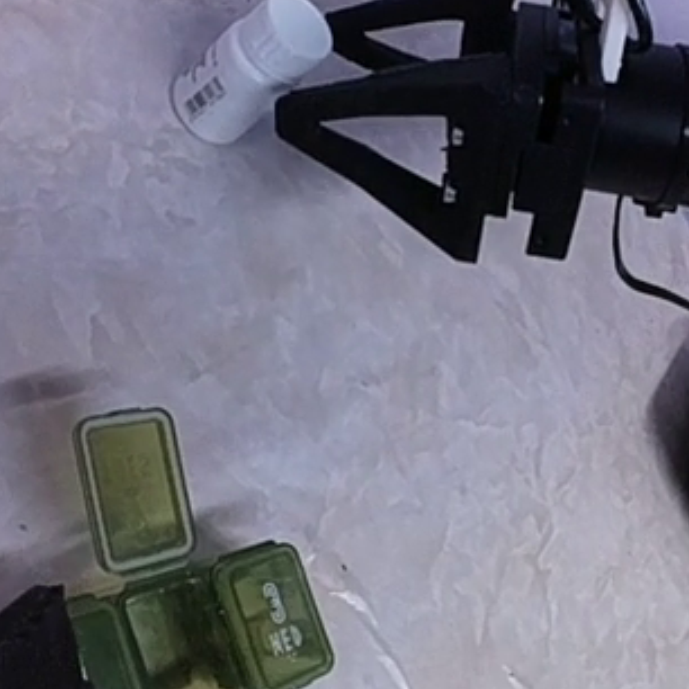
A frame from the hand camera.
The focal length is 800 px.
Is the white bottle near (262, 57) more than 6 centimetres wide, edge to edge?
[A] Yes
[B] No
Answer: [B] No
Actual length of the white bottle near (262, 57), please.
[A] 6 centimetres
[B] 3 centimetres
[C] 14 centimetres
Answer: [A] 6 centimetres
